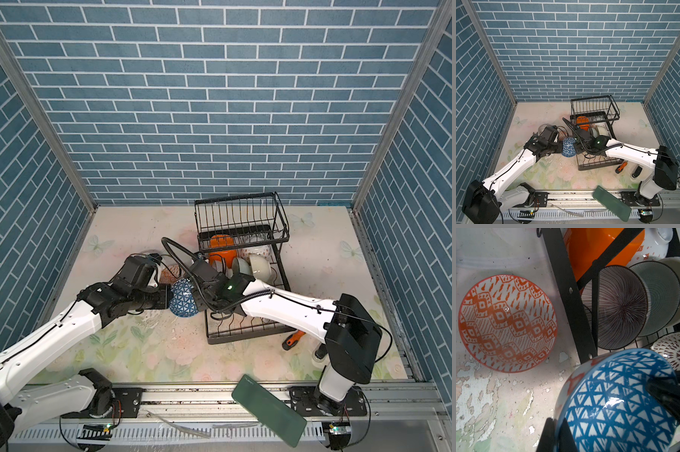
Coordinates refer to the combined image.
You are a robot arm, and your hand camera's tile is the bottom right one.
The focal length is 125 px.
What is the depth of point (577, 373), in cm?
9.0
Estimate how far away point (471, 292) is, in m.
0.146
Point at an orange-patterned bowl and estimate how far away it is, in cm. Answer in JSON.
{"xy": [507, 322], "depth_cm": 20.1}
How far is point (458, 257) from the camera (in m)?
0.194
